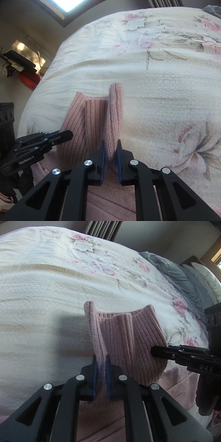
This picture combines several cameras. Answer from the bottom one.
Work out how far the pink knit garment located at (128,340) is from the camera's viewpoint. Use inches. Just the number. 5.2
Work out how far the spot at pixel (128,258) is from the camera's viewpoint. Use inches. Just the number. 19.4
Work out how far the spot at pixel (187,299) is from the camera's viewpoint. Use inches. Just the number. 21.8
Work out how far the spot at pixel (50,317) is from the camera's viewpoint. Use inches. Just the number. 5.4
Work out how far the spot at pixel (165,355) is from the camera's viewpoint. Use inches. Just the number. 5.2
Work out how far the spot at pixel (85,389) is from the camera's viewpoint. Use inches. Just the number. 2.5
